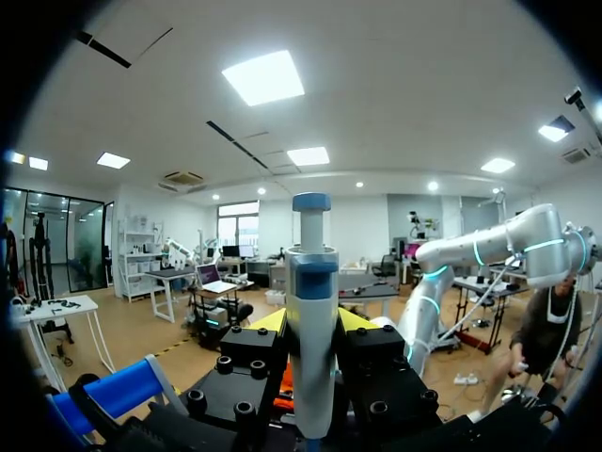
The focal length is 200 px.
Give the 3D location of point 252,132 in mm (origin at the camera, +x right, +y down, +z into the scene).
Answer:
(-757, -1338, 2255)

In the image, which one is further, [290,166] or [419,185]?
[419,185]

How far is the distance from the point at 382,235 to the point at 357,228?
0.693 meters

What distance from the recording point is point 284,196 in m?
5.319

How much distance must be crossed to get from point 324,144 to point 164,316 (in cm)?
368.1

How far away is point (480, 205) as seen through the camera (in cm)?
406.9

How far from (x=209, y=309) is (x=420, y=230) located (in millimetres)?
2910

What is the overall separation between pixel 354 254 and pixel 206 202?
4.493 meters

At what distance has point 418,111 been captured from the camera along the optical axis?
5.585 ft

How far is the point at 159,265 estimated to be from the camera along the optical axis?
3715 millimetres

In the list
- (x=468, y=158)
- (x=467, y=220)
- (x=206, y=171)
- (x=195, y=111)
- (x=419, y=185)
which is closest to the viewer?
(x=195, y=111)

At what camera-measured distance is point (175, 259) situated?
293.3 cm

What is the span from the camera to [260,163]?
330.3 cm

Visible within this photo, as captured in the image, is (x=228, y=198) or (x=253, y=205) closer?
(x=228, y=198)

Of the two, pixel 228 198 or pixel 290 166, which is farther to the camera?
pixel 228 198

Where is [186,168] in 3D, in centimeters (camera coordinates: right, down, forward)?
(-229.1, -125.1, 301.0)

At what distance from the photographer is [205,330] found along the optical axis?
207.4 cm

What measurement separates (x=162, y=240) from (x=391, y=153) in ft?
17.493

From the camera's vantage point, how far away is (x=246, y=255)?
5563 mm

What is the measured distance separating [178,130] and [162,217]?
310.6cm

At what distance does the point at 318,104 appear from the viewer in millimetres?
1779

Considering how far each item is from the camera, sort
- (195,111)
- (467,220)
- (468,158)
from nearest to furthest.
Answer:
(195,111) → (468,158) → (467,220)

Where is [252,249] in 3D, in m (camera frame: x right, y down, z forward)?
(-1.675, 0.373, 5.547)
